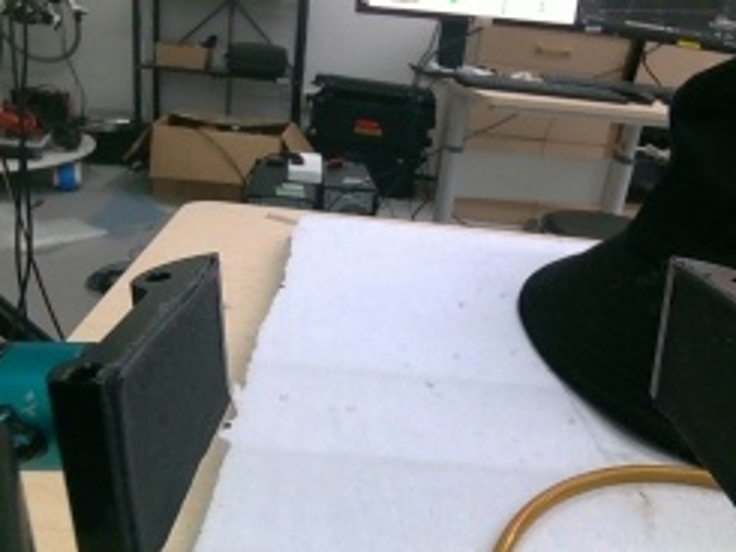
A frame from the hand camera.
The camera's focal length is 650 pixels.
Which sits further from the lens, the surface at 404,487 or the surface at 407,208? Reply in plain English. Comparing the surface at 404,487 and the surface at 407,208, the more distant object is the surface at 407,208.
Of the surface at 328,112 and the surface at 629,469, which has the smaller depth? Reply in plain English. In the depth comparison of the surface at 328,112 and the surface at 629,469, the closer one is the surface at 629,469.
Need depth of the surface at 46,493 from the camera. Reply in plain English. The surface at 46,493 is at a depth of 0.218 meters.
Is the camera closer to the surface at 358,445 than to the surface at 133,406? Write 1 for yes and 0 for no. 0
